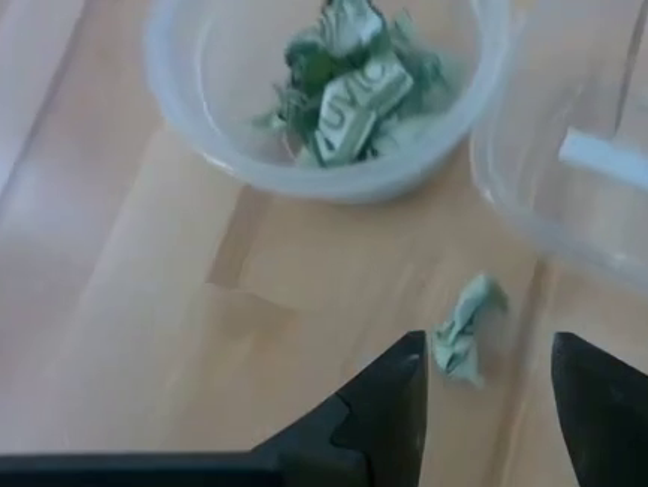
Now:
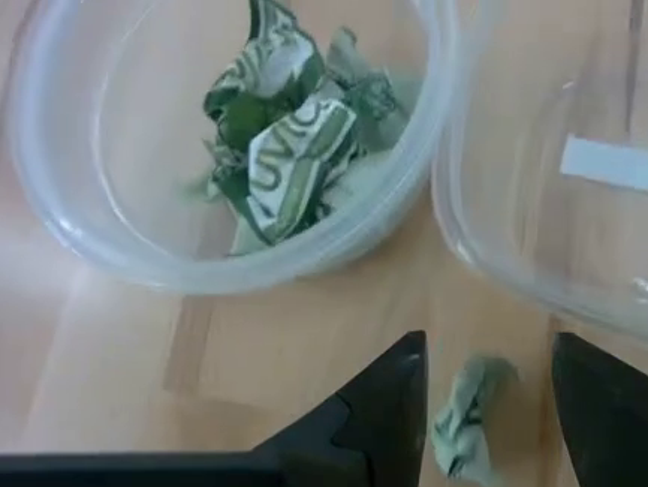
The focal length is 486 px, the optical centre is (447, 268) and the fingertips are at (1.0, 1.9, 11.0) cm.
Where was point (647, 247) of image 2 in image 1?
[619, 226]
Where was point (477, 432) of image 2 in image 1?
[471, 340]
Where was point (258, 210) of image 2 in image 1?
[322, 142]
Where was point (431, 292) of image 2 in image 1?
[445, 236]
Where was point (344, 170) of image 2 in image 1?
[394, 124]
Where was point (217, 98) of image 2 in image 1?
[299, 48]
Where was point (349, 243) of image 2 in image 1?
[388, 184]
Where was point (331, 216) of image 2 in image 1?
[378, 159]
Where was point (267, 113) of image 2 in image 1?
[332, 68]
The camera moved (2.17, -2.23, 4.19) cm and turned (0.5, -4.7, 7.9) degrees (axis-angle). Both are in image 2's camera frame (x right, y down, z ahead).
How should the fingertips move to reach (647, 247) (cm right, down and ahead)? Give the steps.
Same point in image 1: (619, 226)
Lens distortion: small
Corrected for the turn = (619, 226) rotated by (-0.5, 4.7, -7.9) degrees = (658, 202)
Disparity in y = 202 - 247 = -45 px
Pixels from centre = 202 - 268 = -66 px
Depth = (focal length × move down - pixels from centre × move ahead) / disparity = (486 × (-2.23) - (-66) × 4.19) / (-45) = (-1083.78 - (-276.54)) / (-45) = -807.24 / (-45) = 17.9 cm
Right of the camera = (x - centre x) × depth / focal length = (647 - 447) × 17.9 / 486 = 7.4 cm
Down from the camera = (y - centre y) × depth / focal length = (247 - 268) × 17.9 / 486 = -0.8 cm
From the fingertips = (right, down, depth) - fingertips = (7.4, -0.8, 17.9) - (1.0, 1.9, 11.0) = (6.4, -2.7, 6.9) cm
Between the fingers? no
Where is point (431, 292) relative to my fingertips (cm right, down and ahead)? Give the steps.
Same point in image 1: (445, 236)
Lens distortion: small
Corrected for the turn = (445, 236) rotated by (-0.5, 4.7, -7.9) degrees = (481, 238)
Disparity in y = 238 - 292 = -54 px
Pixels from centre = 238 - 268 = -30 px
Depth = (focal length × move down - pixels from centre × move ahead) / disparity = (486 × (-2.23) - (-30) × 4.19) / (-54) = (-1083.78 - (-125.7)) / (-54) = -958.08 / (-54) = 17.7 cm
Right of the camera = (x - centre x) × depth / focal length = (431 - 447) × 17.7 / 486 = -0.6 cm
Down from the camera = (y - centre y) × depth / focal length = (292 - 268) × 17.7 / 486 = 0.9 cm
From the fingertips = (right, down, depth) - fingertips = (-0.6, 0.9, 17.7) - (1.0, 1.9, 11.0) = (-1.6, -1.0, 6.7) cm
Between the fingers? no
